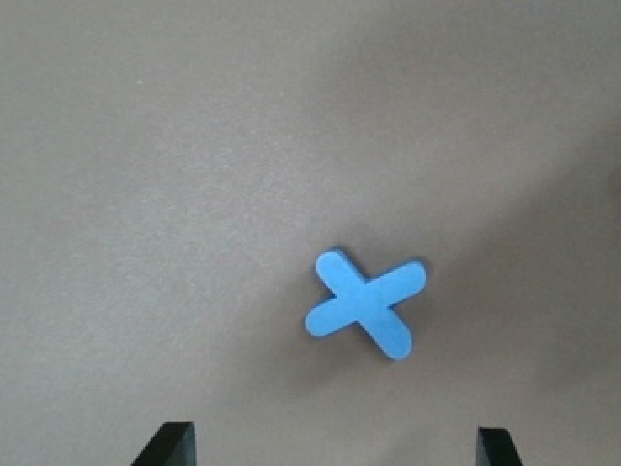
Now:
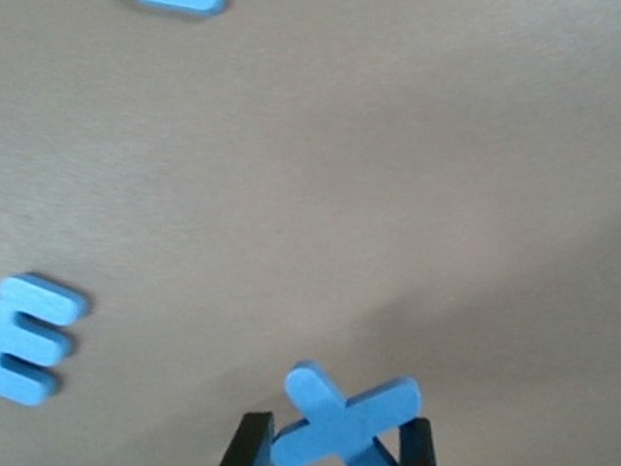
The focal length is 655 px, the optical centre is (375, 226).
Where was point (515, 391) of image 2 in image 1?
out of view
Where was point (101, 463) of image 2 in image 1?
out of view
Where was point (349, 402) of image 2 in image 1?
moved
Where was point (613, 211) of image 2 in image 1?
out of view
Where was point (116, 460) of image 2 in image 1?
out of view
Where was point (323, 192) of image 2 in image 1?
out of view
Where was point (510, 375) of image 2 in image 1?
out of view
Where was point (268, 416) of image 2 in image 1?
on the gripper
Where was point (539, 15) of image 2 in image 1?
out of view
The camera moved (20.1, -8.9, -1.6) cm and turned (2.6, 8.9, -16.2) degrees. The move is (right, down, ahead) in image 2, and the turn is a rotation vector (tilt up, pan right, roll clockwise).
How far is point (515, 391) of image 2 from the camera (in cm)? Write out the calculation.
Match in image 1: out of view, so can't triangulate
Depth by eye ~ 21.5 cm
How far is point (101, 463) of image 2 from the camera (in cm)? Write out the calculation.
Match in image 1: out of view, so can't triangulate
Depth by eye ~ 21.1 cm
